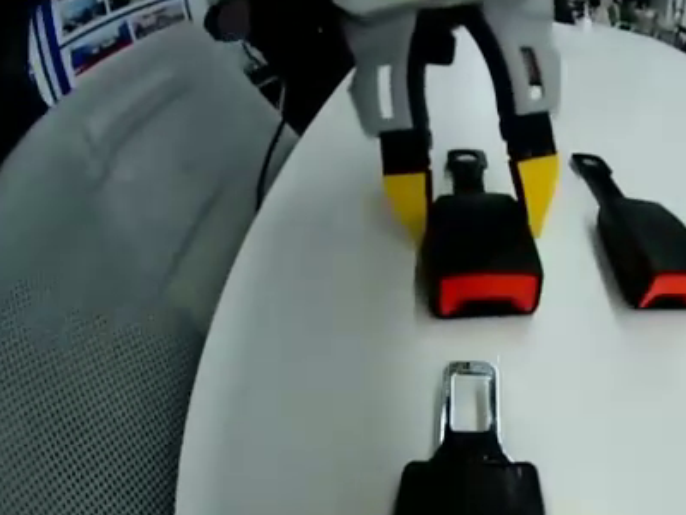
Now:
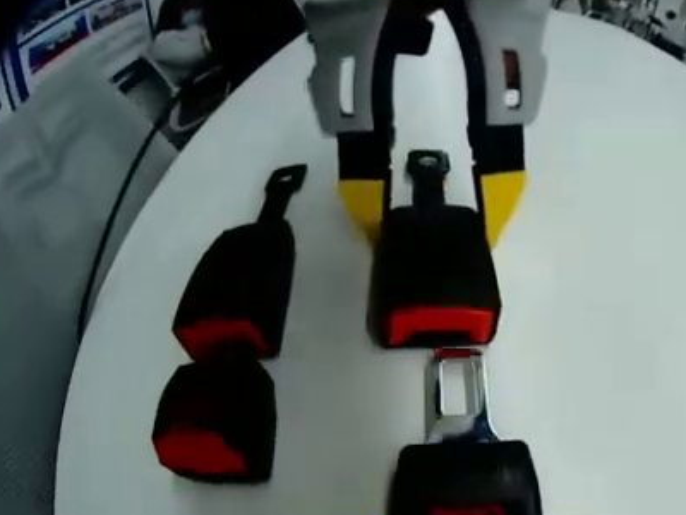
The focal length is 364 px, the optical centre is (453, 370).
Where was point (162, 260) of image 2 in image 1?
[330, 225]
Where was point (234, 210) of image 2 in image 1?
hidden
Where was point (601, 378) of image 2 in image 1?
out of view
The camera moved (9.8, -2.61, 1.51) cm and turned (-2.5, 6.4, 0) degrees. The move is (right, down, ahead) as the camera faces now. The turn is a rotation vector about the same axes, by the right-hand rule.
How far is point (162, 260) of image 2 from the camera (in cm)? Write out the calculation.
Match in image 1: (330, 225)
Lens distortion: too large to triangulate
Estimated depth ≈ 18.0 cm
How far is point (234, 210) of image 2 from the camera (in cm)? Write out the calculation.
Match in image 1: hidden, so can't triangulate
Estimated depth ≈ 19.9 cm
